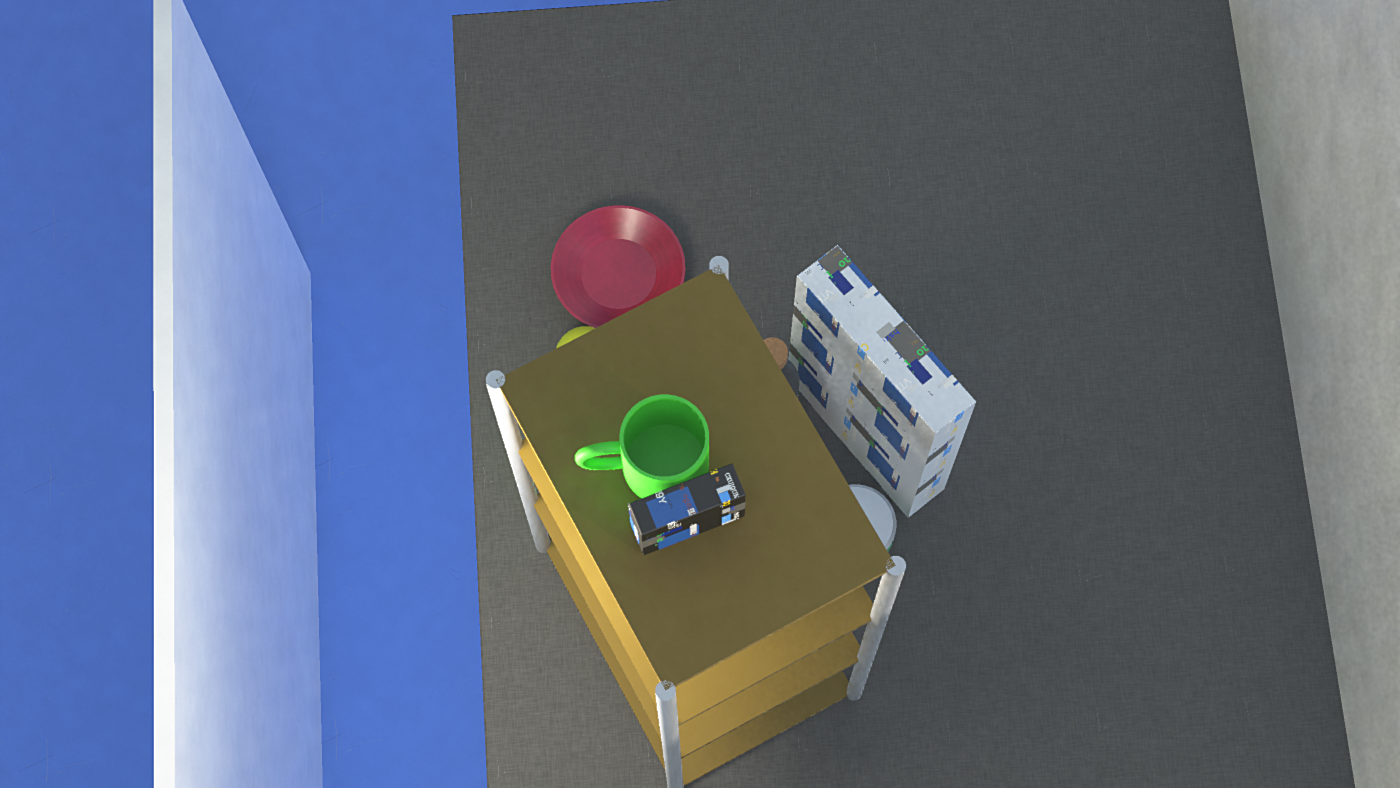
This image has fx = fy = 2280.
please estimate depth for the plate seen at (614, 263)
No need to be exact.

2.5 m

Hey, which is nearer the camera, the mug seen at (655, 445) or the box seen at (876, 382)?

The mug

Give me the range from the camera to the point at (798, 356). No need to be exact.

2.4 m

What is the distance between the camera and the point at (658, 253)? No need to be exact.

2.5 m

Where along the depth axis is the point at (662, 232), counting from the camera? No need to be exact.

2.5 m

